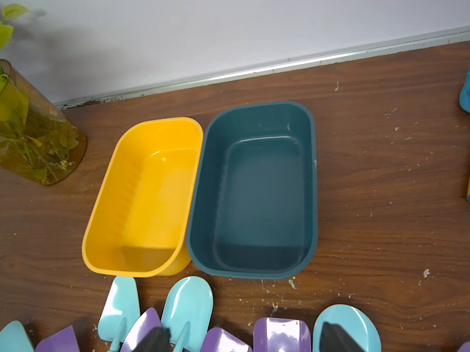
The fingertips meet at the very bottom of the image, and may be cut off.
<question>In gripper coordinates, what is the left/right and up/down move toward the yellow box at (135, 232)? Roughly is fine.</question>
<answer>0.18 m to the left; 0.14 m down</answer>
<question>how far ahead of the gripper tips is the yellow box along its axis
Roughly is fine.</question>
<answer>0.29 m</answer>
